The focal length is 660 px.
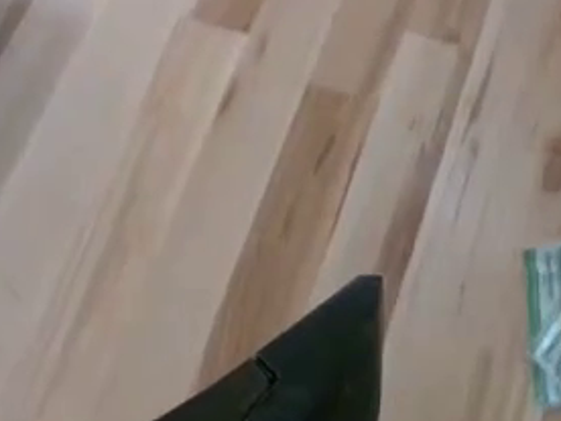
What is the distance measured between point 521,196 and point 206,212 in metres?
0.173

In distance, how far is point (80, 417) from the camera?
355 millimetres

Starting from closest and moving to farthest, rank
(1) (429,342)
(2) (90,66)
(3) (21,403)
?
(1) (429,342), (3) (21,403), (2) (90,66)

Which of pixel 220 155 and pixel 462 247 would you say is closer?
pixel 462 247

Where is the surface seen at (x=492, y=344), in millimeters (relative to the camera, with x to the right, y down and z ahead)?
(109, 70, 327)

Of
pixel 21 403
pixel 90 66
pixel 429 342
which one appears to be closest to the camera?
pixel 429 342

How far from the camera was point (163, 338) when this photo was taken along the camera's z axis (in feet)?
1.178

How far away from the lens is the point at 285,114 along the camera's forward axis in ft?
1.261

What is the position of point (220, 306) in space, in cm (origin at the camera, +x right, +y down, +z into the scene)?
(-3.0, 5.0, 35.9)

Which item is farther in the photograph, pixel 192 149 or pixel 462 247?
pixel 192 149

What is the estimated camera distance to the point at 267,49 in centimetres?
39.8

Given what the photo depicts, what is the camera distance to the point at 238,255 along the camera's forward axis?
0.365 metres

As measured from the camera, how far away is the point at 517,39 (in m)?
0.374

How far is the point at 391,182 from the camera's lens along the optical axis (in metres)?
0.362

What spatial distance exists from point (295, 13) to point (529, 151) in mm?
163

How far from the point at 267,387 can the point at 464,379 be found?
28.1cm

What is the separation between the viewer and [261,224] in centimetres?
36.8

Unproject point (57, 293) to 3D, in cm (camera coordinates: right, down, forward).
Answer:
(-11.4, 4.4, 37.6)

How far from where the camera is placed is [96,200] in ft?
1.272

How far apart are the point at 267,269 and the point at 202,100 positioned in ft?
0.354

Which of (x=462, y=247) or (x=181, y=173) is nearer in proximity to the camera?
(x=462, y=247)

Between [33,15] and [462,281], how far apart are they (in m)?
0.300

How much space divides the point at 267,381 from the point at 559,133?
33.0 cm
